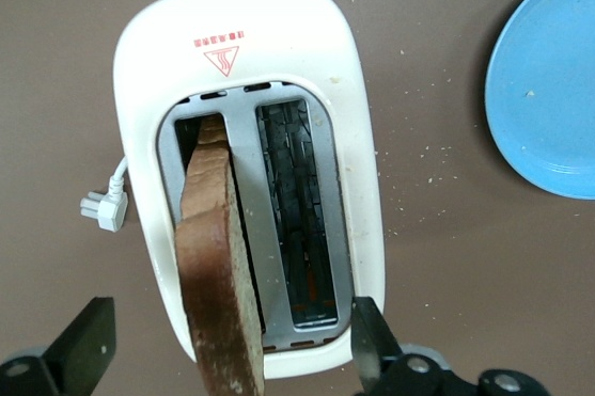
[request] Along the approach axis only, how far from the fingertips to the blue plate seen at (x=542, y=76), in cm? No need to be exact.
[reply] Approximately 19 centimeters.
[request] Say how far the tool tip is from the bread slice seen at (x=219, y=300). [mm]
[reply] Approximately 19 millimeters.
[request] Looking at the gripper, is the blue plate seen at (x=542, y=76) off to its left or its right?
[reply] Right.
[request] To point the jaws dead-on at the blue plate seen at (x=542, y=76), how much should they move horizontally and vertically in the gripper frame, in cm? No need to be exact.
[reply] 24 centimeters to the right, then 11 centimeters up.
